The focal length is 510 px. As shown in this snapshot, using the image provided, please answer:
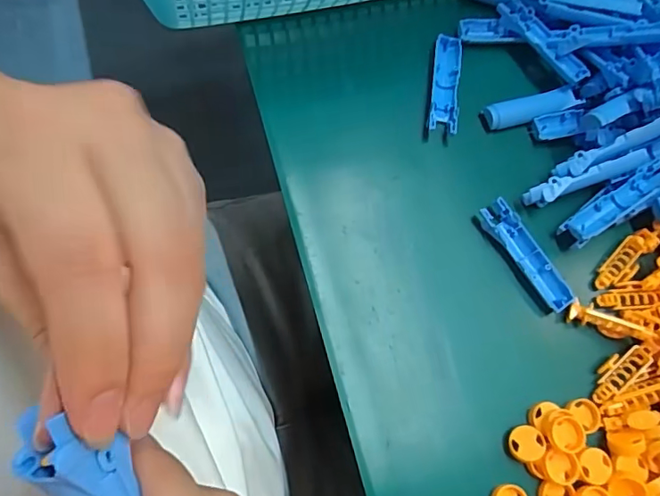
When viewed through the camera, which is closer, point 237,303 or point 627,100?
point 627,100

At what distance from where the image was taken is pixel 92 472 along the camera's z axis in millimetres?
129

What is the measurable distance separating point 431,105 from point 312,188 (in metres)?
0.10

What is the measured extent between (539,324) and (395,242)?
0.10 metres

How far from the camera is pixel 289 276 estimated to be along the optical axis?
1.562ft

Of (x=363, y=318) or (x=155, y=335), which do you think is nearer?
(x=155, y=335)

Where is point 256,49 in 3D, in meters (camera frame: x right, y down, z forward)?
(-0.050, -0.135, 0.350)

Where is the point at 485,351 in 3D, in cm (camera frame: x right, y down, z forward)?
(9.5, 6.3, 31.2)

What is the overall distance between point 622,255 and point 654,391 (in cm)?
8.5

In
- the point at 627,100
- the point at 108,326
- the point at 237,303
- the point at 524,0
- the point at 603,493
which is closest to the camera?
the point at 108,326

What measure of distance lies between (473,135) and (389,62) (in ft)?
0.25

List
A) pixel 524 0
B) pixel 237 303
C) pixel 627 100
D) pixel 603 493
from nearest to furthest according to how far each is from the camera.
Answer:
1. pixel 603 493
2. pixel 627 100
3. pixel 524 0
4. pixel 237 303

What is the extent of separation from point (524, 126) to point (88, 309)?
0.32m

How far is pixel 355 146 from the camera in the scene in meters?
0.34

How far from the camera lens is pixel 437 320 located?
314 millimetres

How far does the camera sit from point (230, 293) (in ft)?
1.44

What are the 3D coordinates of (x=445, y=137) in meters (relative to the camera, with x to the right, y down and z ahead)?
(0.078, -0.074, 0.347)

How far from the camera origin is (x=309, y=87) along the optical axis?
34.9 cm

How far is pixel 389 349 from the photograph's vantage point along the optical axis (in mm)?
302

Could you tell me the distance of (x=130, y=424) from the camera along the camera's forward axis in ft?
0.44

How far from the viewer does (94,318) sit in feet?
0.40

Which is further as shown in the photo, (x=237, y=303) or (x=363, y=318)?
(x=237, y=303)

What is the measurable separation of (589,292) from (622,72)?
0.14 metres
